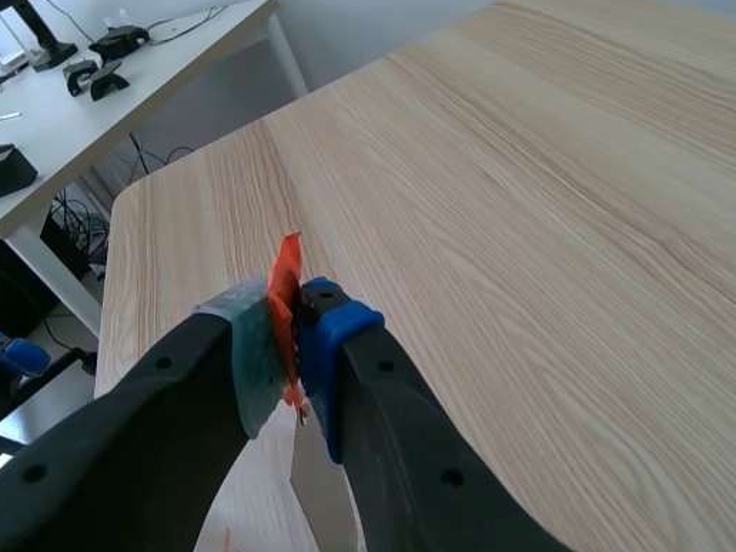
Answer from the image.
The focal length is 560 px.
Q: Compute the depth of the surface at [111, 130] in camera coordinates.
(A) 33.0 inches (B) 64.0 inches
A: A
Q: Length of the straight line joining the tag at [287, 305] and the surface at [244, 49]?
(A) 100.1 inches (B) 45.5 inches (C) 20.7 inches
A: B
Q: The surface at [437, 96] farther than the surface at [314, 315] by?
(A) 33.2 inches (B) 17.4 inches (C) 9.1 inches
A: B
